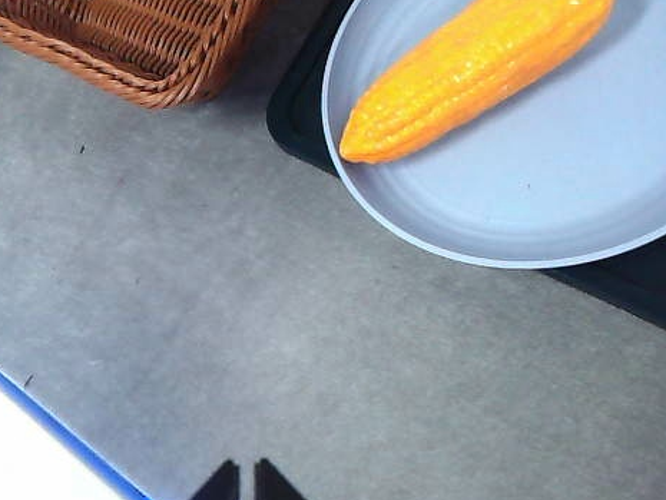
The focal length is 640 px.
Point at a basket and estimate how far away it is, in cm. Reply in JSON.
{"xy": [161, 45], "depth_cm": 42.1}
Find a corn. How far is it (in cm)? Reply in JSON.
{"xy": [523, 27], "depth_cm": 28.3}
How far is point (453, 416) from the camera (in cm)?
30.6
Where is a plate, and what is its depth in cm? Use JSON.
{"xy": [570, 175], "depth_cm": 30.5}
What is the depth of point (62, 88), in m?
0.462
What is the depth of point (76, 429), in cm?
39.1
